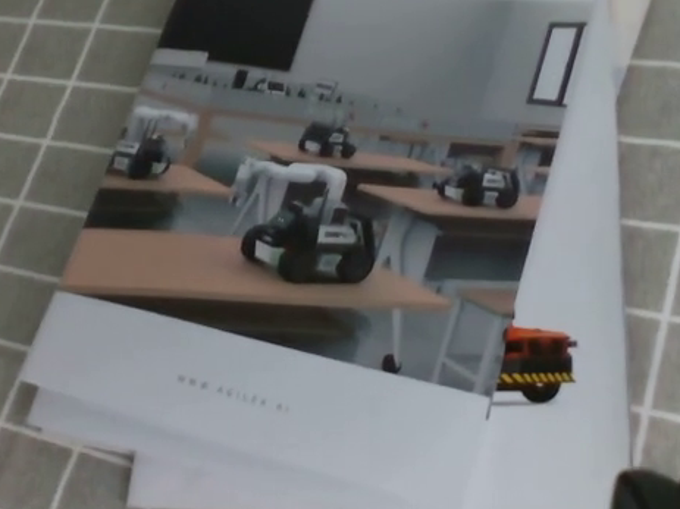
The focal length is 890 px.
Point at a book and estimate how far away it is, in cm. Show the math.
Location: (337, 307)
Edges: (78, 241), (618, 245)
Apparent size = √((618 - 78)² + (245 - 241)²) = 540 px
Real size ≈ 25.7 cm
Depth = focal length · real size / apparent size = 890 · 25.7 / 540 = 42.4 cm
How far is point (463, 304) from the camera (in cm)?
37.5
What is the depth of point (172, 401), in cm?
40.1
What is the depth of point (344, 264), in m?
0.400
